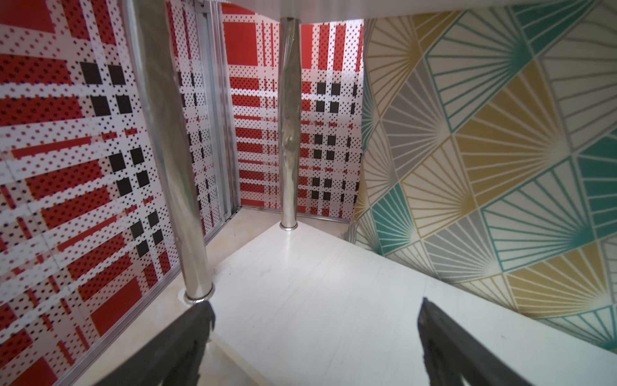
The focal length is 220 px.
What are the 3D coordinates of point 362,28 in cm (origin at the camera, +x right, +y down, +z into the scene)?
(9.3, -28.1, 40.0)

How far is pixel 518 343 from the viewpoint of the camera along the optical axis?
0.209 metres

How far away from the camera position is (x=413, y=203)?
0.259m

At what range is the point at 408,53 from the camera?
0.711ft

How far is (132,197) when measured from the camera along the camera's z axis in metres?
0.321

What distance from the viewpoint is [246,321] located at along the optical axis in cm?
21.2

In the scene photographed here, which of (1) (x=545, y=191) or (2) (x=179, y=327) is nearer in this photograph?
(2) (x=179, y=327)

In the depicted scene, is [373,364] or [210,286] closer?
[373,364]

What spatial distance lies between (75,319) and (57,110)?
0.231 metres

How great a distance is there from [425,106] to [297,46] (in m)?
0.163

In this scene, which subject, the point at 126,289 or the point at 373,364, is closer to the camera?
the point at 373,364

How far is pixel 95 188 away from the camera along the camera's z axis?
0.891 ft

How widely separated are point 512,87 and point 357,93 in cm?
30.5

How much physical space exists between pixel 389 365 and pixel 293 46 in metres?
0.323

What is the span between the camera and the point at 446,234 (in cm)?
24.4

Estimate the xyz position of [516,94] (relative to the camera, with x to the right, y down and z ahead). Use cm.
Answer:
(16.4, -7.2, 17.3)

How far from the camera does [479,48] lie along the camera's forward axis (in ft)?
0.597

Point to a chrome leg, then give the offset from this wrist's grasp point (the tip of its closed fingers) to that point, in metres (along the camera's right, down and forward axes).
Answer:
(173, 150), offset (-0.110, -0.081, 0.076)
